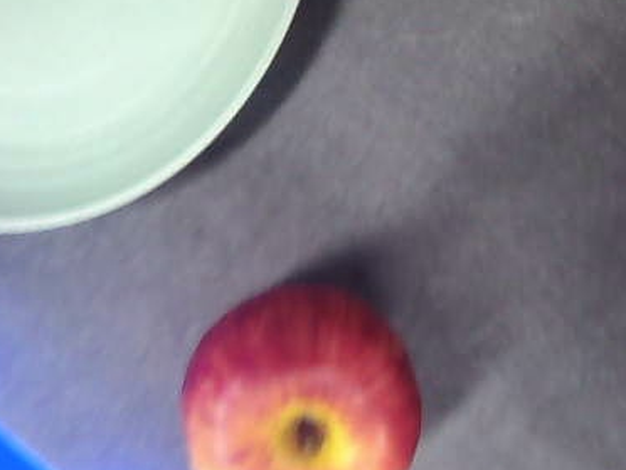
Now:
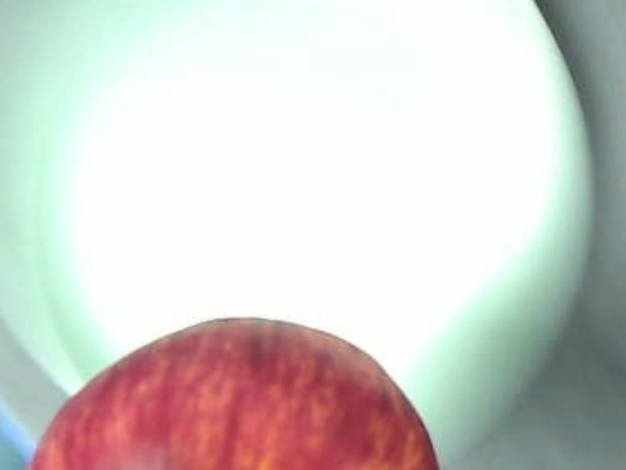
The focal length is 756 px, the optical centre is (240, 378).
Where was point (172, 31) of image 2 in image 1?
out of view
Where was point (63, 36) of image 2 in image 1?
out of view
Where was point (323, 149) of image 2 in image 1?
out of view
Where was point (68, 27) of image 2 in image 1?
out of view
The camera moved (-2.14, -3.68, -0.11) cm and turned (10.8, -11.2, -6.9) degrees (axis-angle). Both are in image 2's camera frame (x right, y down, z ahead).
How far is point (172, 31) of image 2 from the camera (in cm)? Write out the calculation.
Match in image 1: out of view, so can't triangulate
Depth by eye ≈ 27.6 cm
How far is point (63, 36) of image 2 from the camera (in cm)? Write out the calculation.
Match in image 1: out of view, so can't triangulate
Depth by eye ≈ 29.0 cm
